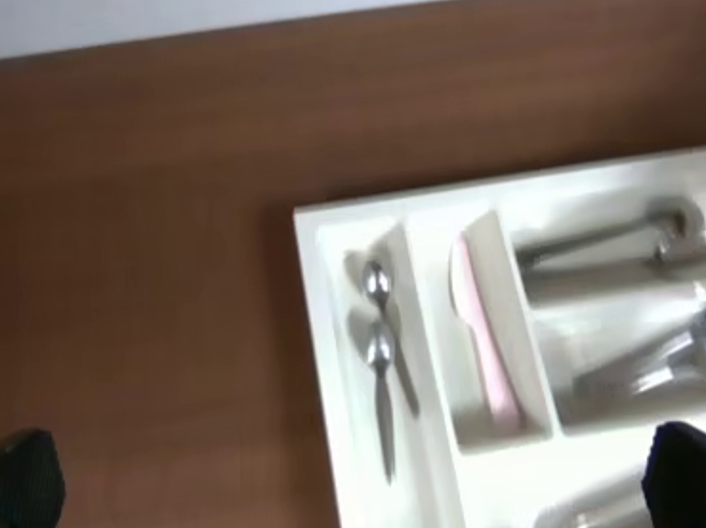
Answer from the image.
Operator: In the direction the gripper is pointing, how far off is the spoon near [380, 349]?
Robot: 0.366 meters.
Operator: I'm aiming for the spoon near [380, 349]: left or right from here?
Robot: Right.
